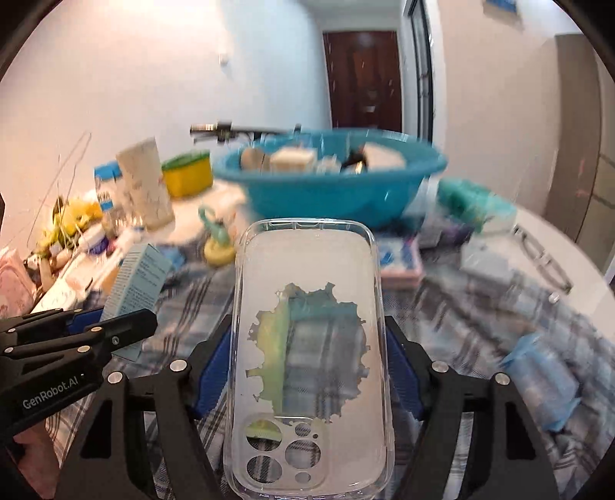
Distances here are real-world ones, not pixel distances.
point-to-point distance the spot at pixel (349, 63)–the spot at pixel (194, 376): 419.0cm
point-to-point distance the spot at pixel (364, 157)–the spot at pixel (411, 89): 312.5cm
point-to-point distance the spot at pixel (301, 72)–the spot at pixel (429, 294): 275.4cm
the spot at pixel (301, 72)/the spot at pixel (243, 195) farther from lens: the spot at pixel (301, 72)
the spot at pixel (429, 294) z-depth: 19.3cm
lens-to-spot at pixel (411, 89) distance: 230.6cm
range to the spot at pixel (194, 376): 6.8cm
